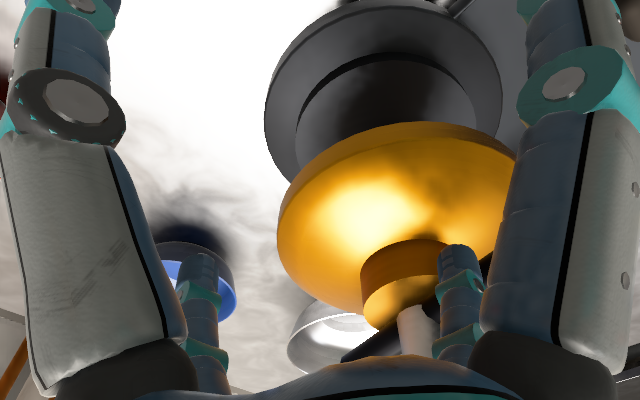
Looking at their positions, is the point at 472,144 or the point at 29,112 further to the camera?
the point at 472,144

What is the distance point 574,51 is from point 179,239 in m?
0.431

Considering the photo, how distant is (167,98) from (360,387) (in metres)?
0.331

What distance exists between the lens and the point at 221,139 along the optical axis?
13.74 inches

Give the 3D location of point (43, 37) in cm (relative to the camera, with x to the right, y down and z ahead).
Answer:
(-4.5, -2.6, 6.4)

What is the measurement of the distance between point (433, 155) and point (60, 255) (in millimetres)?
158

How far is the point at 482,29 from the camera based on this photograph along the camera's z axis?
0.282m

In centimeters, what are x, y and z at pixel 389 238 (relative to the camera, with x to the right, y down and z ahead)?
(3.5, 1.9, 19.6)

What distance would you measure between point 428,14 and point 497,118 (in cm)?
10.3

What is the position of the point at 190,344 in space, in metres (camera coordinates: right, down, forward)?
(-0.038, 0.042, 0.115)

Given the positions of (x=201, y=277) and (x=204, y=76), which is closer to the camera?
(x=201, y=277)

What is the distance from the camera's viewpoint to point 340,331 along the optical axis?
1.840 ft

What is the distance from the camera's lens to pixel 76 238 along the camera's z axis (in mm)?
48

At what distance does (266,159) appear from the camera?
364mm

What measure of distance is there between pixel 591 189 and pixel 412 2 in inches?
9.90

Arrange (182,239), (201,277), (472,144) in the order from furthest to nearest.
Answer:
(182,239)
(472,144)
(201,277)

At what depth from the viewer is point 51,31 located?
0.065 m

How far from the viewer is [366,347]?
0.687ft

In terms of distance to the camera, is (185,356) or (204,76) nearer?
(185,356)

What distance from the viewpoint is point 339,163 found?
0.186 m

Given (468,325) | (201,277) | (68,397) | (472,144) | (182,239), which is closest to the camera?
(68,397)

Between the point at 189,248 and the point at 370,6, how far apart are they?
287mm

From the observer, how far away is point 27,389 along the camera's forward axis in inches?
57.78
